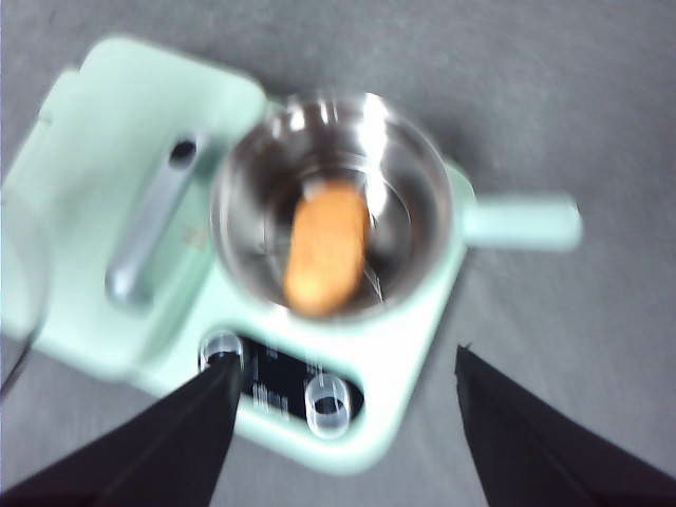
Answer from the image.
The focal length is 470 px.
In camera coordinates, the potato seen at [325, 248] has a depth of 11.6 in.
In camera coordinates, the spot at [20, 304] has a depth of 13.9 in.
In camera coordinates, the spot at [439, 389] has a depth of 15.9 in.
In camera coordinates, the spot at [651, 244] has a depth of 16.3 in.
In camera coordinates, the spot at [357, 451] has a depth of 13.7 in.
In camera coordinates, the spot at [139, 144] has a depth of 14.5 in.
The z-distance from the camera to the spot at [495, 491] is 3.8 in.
From the lens, the spot at [451, 450] is about 15.5 in away.
